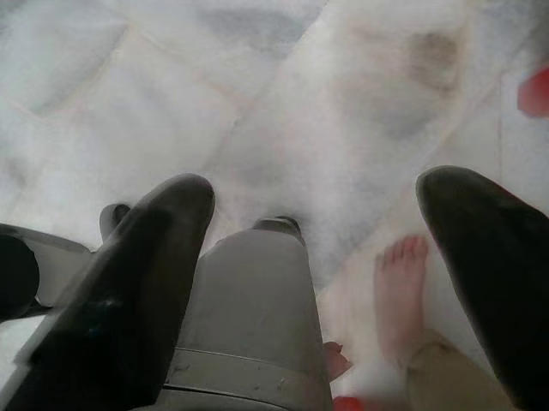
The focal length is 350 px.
At what distance from the camera does pixel [137, 163] appear?
Answer:
0.637 metres.
Looking at this photo, what's the depth of pixel [337, 182]?
Answer:
0.623 metres.
Does pixel [1, 153] sit beyond the 1 metre mark from the camera?
Answer:
No.
What's the depth of pixel [474, 88] in this frame?
Answer:
0.607 metres.
Estimate the camera's range to pixel [436, 134].
Answer:
0.611 metres.
How much is the distance from pixel [137, 163] to pixel [308, 56]?
Answer:
0.366 metres.
Let me check the distance from pixel [474, 88] to pixel [1, 153].
Answer:
0.873 metres.
Range to pixel [366, 227]?
Answer:
0.623 metres.
